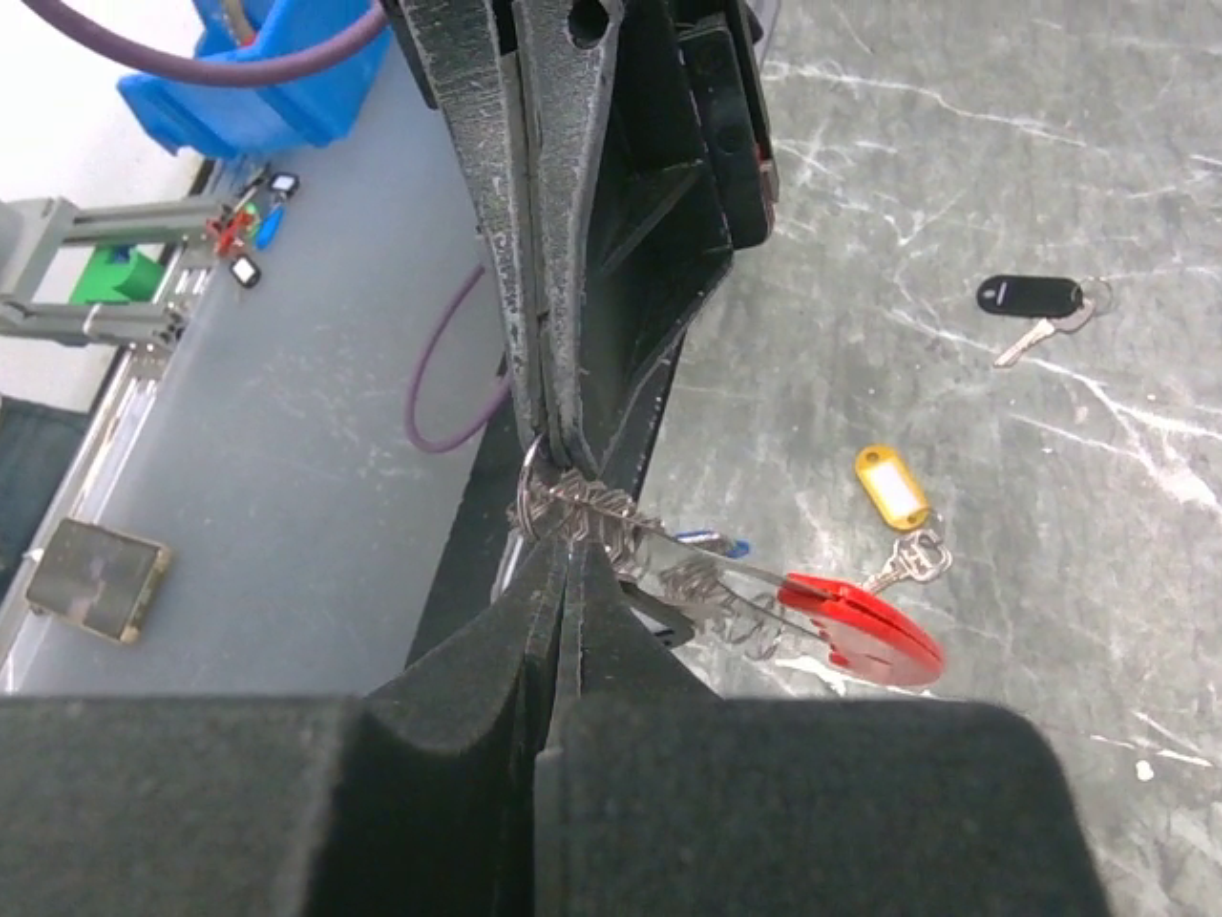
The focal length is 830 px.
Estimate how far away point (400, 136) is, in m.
0.72
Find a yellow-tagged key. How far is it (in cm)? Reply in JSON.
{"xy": [894, 486], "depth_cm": 41.1}
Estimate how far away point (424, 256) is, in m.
0.64
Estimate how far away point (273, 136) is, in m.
0.77
